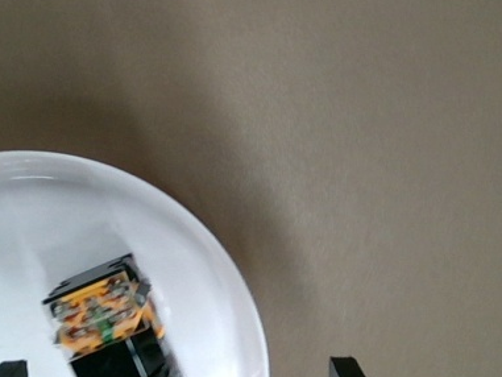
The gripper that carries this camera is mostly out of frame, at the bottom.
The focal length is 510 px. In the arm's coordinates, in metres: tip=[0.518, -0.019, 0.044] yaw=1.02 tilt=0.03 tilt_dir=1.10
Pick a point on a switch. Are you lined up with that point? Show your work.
Switch: pixel (116, 348)
Going straight down, the gripper lands at: (181, 312)
Gap right in the image ≈ -0.023 m
Gap up in the image ≈ -0.002 m
Image right, in the arm's axes = (cos(yaw), sin(yaw)) = (cos(1.02), sin(1.02)) = (0.523, 0.852)
Image up, in the arm's axes = (-sin(yaw), cos(yaw)) = (-0.852, 0.523)
Move = gap right × image right + gap up × image up = -0.023 × (0.523, 0.852) + (-0.002) × (-0.852, 0.523) = (-0.010, -0.021) m
Goal = tip + move = (0.518, -0.019) + (-0.010, -0.021) = (0.508, -0.040) m
Distance to move = √((-0.010)² + (-0.021)²) = 0.023 m
Lined up (within 0.02 m)? 0.023 ≥ 0.02, so no
